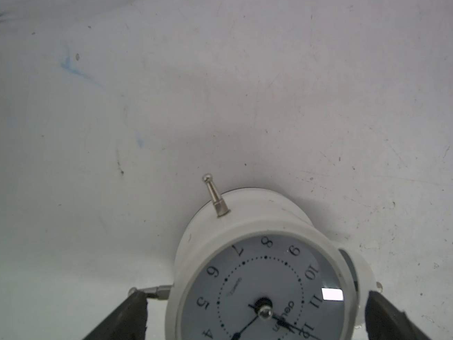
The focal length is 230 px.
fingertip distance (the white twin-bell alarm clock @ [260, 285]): 0.3 in
